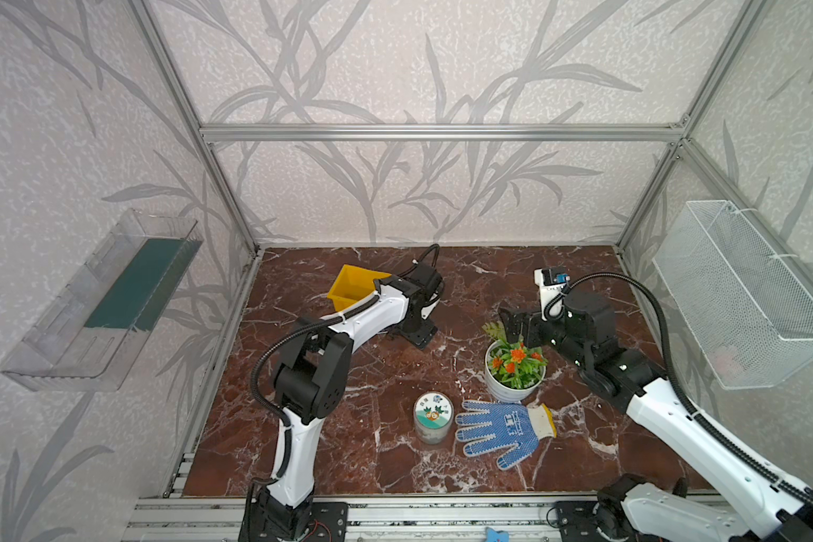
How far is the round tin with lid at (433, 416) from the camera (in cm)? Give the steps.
True size ~ 11.0 cm
Edges: (433, 390), (433, 443)
Apparent size = 443 - 390 = 53 px
Focal length ~ 390 px
Depth = focal length * true size / apparent size = 390 * 11.0 / 53 = 80.9 cm
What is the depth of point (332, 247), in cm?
124.4
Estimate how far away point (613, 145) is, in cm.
102.0
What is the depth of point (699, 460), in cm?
46.6
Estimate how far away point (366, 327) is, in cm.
61.0
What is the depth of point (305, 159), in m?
1.043
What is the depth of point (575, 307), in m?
0.575
